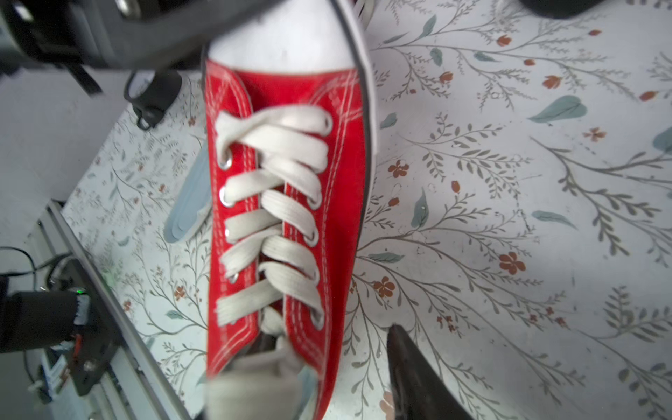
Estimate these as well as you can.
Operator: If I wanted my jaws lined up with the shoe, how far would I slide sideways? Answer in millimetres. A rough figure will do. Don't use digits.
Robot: nineteen millimetres to the left
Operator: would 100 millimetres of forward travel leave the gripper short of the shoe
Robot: no
